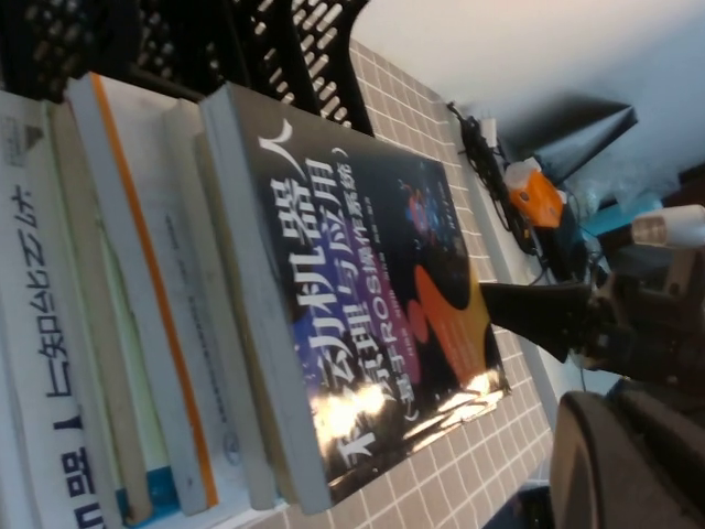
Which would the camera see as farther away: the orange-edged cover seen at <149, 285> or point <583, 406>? The orange-edged cover seen at <149, 285>.
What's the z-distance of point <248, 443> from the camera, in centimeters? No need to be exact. Approx. 27 centimeters.
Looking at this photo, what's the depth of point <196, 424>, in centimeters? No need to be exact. Approx. 26 centimeters.
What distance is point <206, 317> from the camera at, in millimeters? Approx. 281 millimeters.
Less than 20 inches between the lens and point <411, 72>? No.
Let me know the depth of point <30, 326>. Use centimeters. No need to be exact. Approx. 27 centimeters.
